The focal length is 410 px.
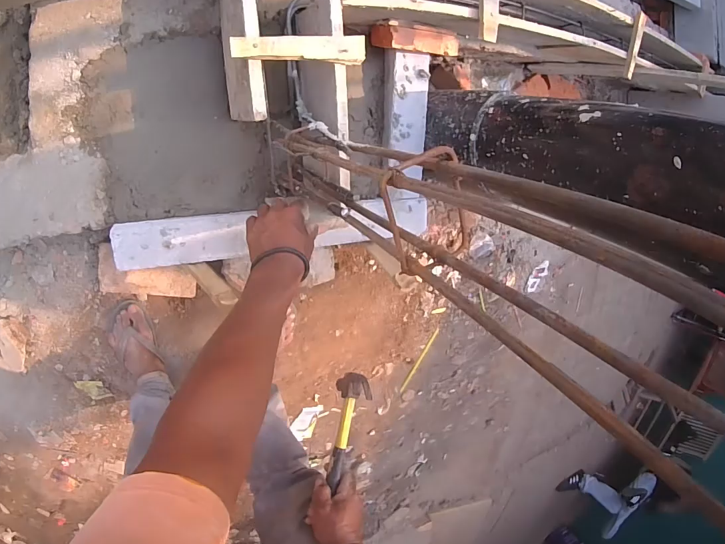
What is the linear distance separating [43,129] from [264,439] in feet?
2.20

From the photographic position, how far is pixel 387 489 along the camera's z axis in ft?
4.98

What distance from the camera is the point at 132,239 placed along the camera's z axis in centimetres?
60.3

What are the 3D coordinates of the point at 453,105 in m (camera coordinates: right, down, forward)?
(0.173, -0.296, 0.685)

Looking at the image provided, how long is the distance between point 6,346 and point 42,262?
23.3 cm

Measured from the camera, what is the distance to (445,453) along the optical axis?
64.30 inches

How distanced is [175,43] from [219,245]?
0.36 metres

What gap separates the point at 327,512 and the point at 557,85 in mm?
1237

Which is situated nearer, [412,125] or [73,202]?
[73,202]

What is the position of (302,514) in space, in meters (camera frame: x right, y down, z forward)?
(-0.075, 0.363, 0.526)

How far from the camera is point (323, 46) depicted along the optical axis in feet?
1.55

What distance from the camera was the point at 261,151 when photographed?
66.8 cm

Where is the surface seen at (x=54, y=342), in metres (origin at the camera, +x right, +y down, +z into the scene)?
(-0.728, 0.189, 0.768)

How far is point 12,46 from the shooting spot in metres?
0.46

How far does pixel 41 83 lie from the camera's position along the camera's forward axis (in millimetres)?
462

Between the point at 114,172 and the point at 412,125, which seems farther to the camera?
the point at 412,125

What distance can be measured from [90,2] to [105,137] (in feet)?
0.80

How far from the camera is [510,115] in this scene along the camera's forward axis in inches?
22.57

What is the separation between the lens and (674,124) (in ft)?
1.13

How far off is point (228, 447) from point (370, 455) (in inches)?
48.24
